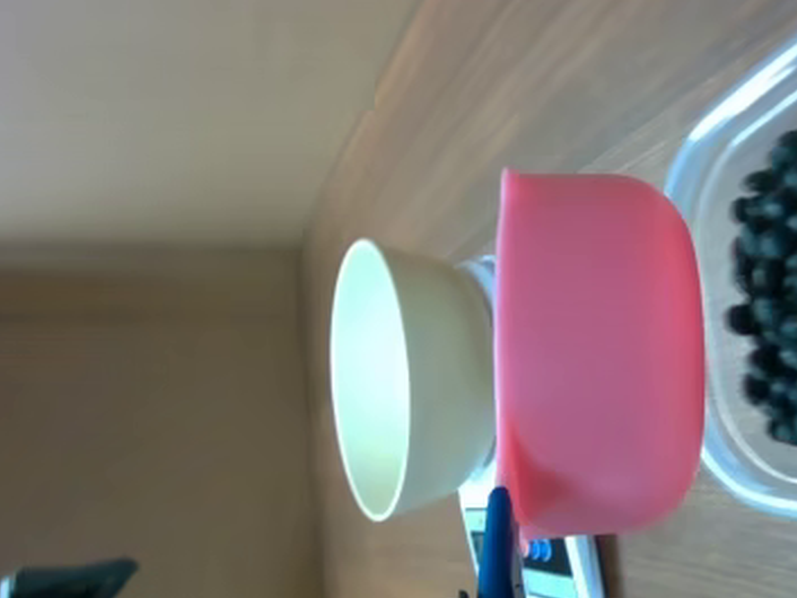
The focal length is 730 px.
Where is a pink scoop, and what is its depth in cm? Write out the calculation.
Pixel: (597, 314)
Edge pixels: (599, 177), (599, 531)
Size in the image = 531 − 177 = 354 px
Actual size ≈ 6.5 cm
Depth = focal length × actual size / size in the image = 730 × 6.5 / 354 = 13.4 cm
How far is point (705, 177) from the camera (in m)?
0.215
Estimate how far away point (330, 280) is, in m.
0.975
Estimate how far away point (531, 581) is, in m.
0.451
